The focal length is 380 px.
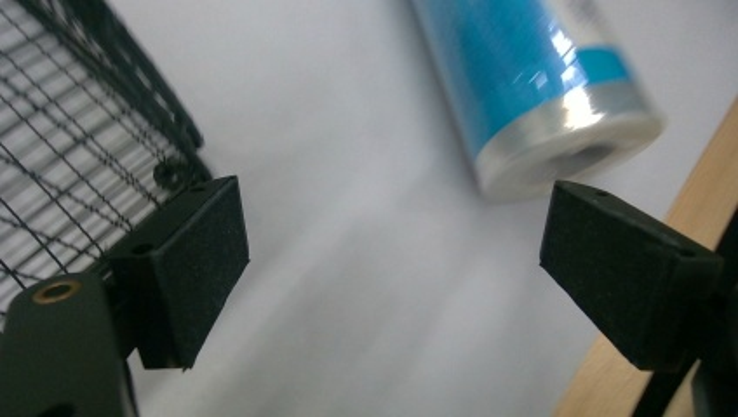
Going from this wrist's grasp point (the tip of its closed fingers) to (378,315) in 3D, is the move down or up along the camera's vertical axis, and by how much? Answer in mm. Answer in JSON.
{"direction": "down", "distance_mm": 39}

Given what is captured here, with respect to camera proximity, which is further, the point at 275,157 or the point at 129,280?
the point at 275,157

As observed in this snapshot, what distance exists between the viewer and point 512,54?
0.126 m

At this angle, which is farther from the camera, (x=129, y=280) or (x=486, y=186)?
(x=486, y=186)

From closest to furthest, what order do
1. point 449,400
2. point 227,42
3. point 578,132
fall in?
1. point 578,132
2. point 449,400
3. point 227,42

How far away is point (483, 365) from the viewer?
0.140 meters

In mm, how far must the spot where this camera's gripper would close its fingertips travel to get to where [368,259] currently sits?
45

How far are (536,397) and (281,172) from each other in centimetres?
13.2

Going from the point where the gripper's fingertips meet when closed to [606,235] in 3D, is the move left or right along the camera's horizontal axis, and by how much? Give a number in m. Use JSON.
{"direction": "right", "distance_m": 0.039}

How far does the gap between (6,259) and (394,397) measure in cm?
15.0

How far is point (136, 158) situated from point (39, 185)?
0.037m

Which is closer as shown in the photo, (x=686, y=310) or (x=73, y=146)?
(x=686, y=310)

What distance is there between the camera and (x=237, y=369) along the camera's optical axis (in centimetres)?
13.4

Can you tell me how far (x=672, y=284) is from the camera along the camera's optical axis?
0.064 meters

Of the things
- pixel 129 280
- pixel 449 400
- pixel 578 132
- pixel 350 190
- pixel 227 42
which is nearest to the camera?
pixel 129 280

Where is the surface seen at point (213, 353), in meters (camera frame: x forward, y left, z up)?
(0.135, 0.056, -0.052)

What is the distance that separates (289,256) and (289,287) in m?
0.012

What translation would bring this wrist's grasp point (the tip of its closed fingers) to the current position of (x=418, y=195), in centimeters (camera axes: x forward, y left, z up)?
(5.0, -1.1, 0.8)

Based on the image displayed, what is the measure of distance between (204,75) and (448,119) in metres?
0.115

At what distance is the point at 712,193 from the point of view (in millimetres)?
166

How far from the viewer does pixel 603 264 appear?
0.259 ft

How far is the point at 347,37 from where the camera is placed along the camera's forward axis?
18.8cm

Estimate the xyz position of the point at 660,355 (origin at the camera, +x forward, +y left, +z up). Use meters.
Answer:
(0.069, -0.054, -0.027)

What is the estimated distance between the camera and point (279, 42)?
0.605 ft

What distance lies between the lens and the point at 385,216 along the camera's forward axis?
0.518 ft

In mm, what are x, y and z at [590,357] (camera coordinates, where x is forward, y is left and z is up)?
(143, -84, -57)

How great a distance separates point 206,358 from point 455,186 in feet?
0.390
